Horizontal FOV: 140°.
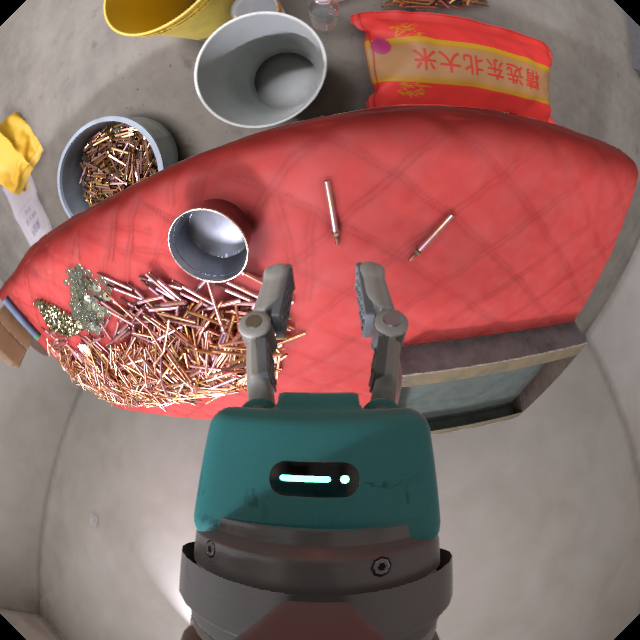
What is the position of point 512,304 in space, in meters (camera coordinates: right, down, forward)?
(0.377, -0.030, 0.416)

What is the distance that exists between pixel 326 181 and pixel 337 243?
0.09m

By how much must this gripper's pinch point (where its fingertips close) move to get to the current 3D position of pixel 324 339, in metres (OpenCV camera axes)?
(0.007, 0.052, 0.387)

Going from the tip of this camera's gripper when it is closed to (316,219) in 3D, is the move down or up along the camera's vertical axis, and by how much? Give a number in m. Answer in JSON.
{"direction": "up", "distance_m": 0.116}

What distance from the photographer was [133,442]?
129.5cm

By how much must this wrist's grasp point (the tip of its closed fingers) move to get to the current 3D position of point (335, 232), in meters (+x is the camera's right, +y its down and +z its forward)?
(0.018, -0.099, 0.207)

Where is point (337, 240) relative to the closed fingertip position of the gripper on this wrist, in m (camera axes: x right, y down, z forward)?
(0.021, -0.091, 0.217)

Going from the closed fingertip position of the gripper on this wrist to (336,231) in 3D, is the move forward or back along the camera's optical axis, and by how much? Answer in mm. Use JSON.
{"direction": "forward", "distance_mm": 206}

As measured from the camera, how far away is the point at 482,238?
32.4 cm

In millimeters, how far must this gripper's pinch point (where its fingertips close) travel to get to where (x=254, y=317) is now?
37

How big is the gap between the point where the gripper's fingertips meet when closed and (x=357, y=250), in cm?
25.5

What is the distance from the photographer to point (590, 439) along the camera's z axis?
2.523ft

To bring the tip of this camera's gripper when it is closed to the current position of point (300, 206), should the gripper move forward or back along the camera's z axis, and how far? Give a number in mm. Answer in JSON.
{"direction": "forward", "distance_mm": 191}

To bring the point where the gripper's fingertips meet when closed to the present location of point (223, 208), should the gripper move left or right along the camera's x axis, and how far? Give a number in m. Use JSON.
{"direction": "left", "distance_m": 0.117}

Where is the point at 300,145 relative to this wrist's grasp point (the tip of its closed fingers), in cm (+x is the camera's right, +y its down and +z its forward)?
(-2.4, -18.5, 13.3)

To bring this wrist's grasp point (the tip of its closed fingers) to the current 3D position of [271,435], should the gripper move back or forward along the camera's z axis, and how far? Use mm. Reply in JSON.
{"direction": "back", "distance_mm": 64}

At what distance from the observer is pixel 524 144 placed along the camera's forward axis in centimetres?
20.8

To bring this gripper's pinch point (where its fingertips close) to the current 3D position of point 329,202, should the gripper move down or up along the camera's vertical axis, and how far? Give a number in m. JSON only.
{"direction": "up", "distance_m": 0.128}
